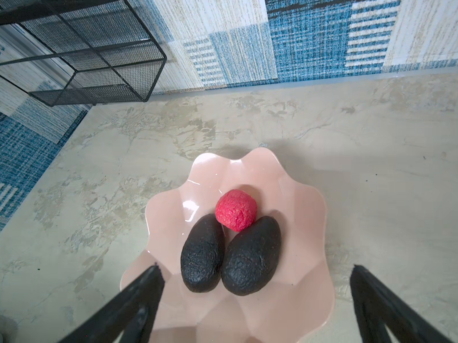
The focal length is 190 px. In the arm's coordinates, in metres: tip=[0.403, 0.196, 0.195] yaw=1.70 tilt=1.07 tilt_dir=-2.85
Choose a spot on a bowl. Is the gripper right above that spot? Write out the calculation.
Bowl: pixel (285, 311)
Where the gripper would land: (290, 292)
Gap right in the picture ≈ -0.007 m
Gap up in the picture ≈ -0.016 m
Picture right, in the arm's axes = (cos(yaw), sin(yaw)) = (cos(1.70), sin(1.70)) = (-0.129, 0.992)
Picture up, in the arm's axes = (-sin(yaw), cos(yaw)) = (-0.992, -0.129)
Move = gap right * picture right + gap up * picture up = -0.007 * (-0.129, 0.992) + (-0.016) * (-0.992, -0.129) = (0.017, -0.005) m
New position = tip + move = (0.403, 0.196) + (0.017, -0.005) = (0.420, 0.191) m
Distance to move = sqrt(0.017^2 + (-0.005)^2) = 0.018 m
Lined up (within 0.02 m)? 0.018 < 0.02, so yes
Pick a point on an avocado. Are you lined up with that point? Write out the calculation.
Avocado: pixel (252, 254)
Where the gripper would land: (290, 292)
Gap right in the picture ≈ -0.035 m
Gap up in the picture ≈ 0.034 m
Picture right, in the arm's axes = (cos(yaw), sin(yaw)) = (cos(1.70), sin(1.70)) = (-0.129, 0.992)
Picture up, in the arm's axes = (-sin(yaw), cos(yaw)) = (-0.992, -0.129)
Move = gap right * picture right + gap up * picture up = -0.035 * (-0.129, 0.992) + 0.034 * (-0.992, -0.129) = (-0.029, -0.039) m
New position = tip + move = (0.403, 0.196) + (-0.029, -0.039) = (0.374, 0.157) m
Distance to move = sqrt((-0.029)^2 + (-0.039)^2) = 0.049 m
Lined up (within 0.02 m)? 0.049 >= 0.02, so no
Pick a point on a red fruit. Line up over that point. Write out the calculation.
Red fruit: pixel (237, 205)
Where the gripper would land: (290, 292)
Gap right in the picture ≈ -0.054 m
Gap up in the picture ≈ 0.089 m
Picture right, in the arm's axes = (cos(yaw), sin(yaw)) = (cos(1.70), sin(1.70)) = (-0.129, 0.992)
Picture up, in the arm's axes = (-sin(yaw), cos(yaw)) = (-0.992, -0.129)
Move = gap right * picture right + gap up * picture up = -0.054 * (-0.129, 0.992) + 0.089 * (-0.992, -0.129) = (-0.081, -0.065) m
New position = tip + move = (0.403, 0.196) + (-0.081, -0.065) = (0.322, 0.131) m
Distance to move = sqrt((-0.081)^2 + (-0.065)^2) = 0.104 m
Lined up before moving (within 0.02 m)? 0.104 >= 0.02, so no
